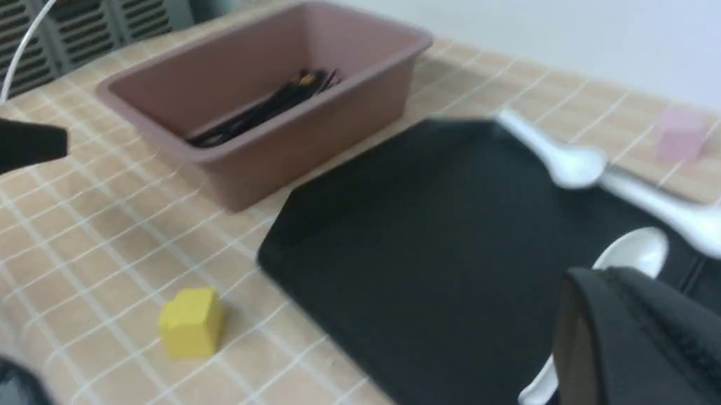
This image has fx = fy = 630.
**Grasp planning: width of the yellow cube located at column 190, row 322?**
about 5.1 centimetres

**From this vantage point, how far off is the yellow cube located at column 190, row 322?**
about 47.0 centimetres

